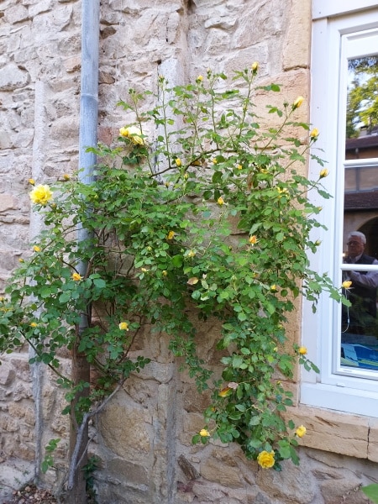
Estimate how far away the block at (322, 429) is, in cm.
154.7
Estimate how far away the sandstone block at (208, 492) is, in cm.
172.4
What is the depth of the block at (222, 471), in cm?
171.0
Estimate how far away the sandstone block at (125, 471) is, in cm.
192.3
